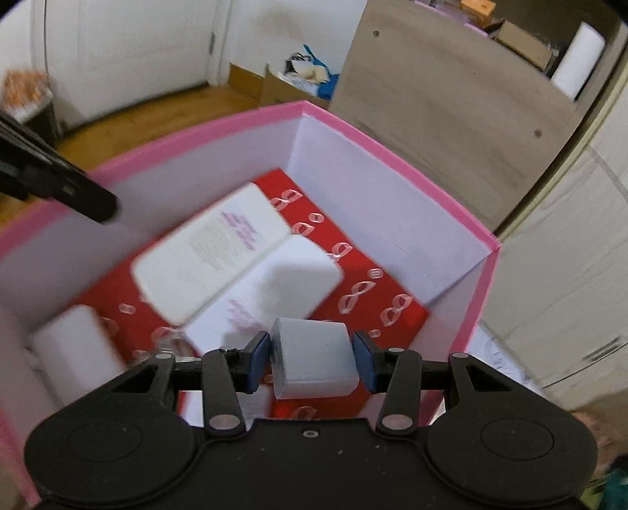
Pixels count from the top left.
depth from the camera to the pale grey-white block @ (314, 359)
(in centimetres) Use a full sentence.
The pale grey-white block @ (314, 359) appears at a camera distance of 12.9 cm.

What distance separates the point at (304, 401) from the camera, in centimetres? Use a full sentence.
The depth at the point at (304, 401) is 19.0 cm.

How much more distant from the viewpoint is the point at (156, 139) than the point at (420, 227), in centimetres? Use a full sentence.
The depth of the point at (156, 139) exceeds that of the point at (420, 227) by 64.4 cm.

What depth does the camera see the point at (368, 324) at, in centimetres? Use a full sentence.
The range from the camera to the point at (368, 324) is 23.2 cm.

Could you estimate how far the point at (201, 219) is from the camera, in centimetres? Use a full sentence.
In this image, the depth of the point at (201, 219) is roughly 20.3 cm.

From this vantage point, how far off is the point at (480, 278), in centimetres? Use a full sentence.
The estimated depth of the point at (480, 278) from the camera is 17.9 cm.

